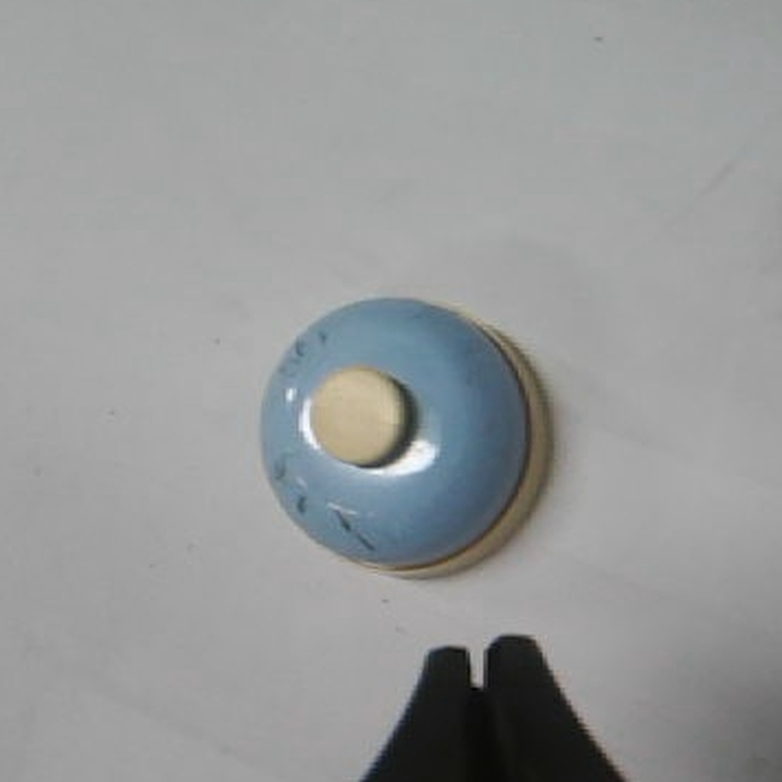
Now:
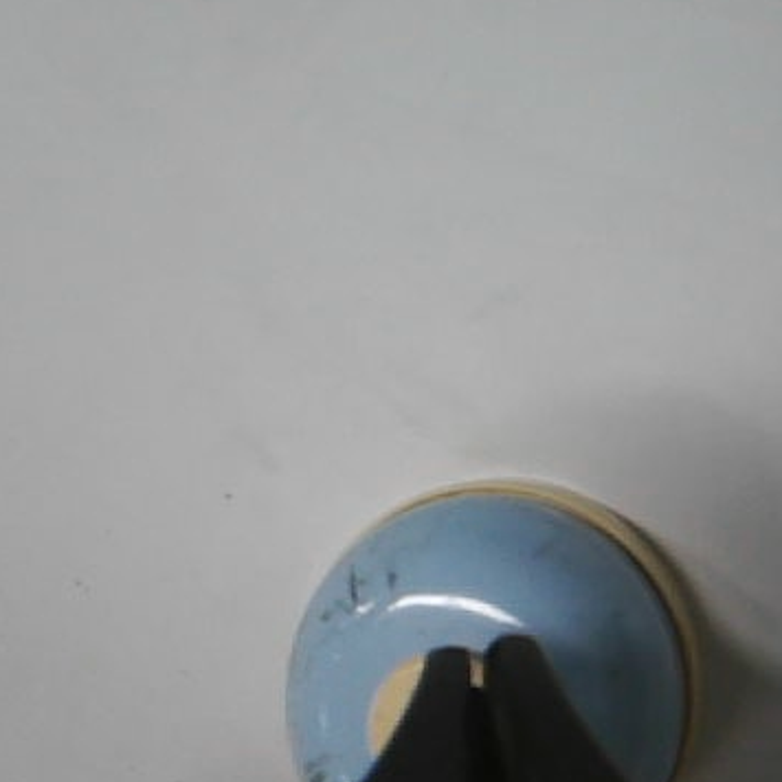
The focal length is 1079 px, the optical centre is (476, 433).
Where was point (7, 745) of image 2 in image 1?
[65, 533]
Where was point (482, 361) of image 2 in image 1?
[388, 232]
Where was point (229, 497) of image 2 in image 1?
[218, 343]
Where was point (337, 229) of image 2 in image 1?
[286, 154]
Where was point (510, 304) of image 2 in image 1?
[406, 192]
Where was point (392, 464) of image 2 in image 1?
[330, 308]
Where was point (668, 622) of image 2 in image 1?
[513, 375]
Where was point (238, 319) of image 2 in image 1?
[220, 221]
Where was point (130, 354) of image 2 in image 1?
[145, 252]
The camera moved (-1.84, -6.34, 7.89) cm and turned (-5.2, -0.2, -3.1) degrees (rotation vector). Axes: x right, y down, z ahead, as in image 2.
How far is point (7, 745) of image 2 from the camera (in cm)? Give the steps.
Match in image 1: (65, 533)
Lens distortion: small
With the camera's turn undone = (65, 533) rotated by (5.2, 0.2, 3.1) degrees = (69, 413)
Disparity in y = 413 - 745 = -332 px
Pixels from centre = 413 - 433 = -20 px
Depth = (focal length · move down - pixels from centre · move ahead) / disparity = (1079 · (-6.34) - (-20) · 7.89) / (-332) = (-6840.86 - (-157.8)) / (-332) = -6683.06 / (-332) = 20.1 cm
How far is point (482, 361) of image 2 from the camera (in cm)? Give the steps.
Match in image 1: (388, 232)
Lens distortion: small
With the camera's turn undone = (388, 232) rotated by (5.2, 0.2, 3.1) degrees = (404, 124)
Disparity in y = 124 - 361 = -237 px
Pixels from centre = 124 - 433 = -309 px
Depth = (focal length · move down - pixels from centre · move ahead) / disparity = (1079 · (-6.34) - (-309) · 7.89) / (-237) = (-6840.86 - (-2438.01)) / (-237) = -4402.85 / (-237) = 18.6 cm
